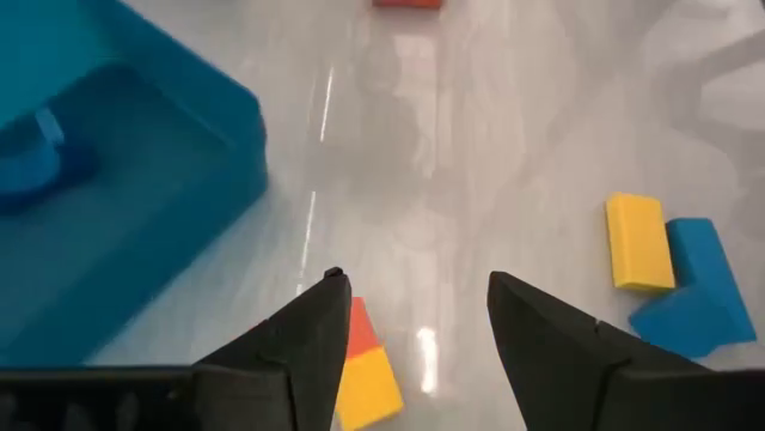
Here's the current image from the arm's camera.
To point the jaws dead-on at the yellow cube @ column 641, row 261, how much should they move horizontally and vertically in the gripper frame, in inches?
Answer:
5.6 inches right and 1.9 inches down
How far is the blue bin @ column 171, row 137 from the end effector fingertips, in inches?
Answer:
9.0 inches
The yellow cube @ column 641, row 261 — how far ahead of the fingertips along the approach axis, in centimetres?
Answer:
11.2 centimetres
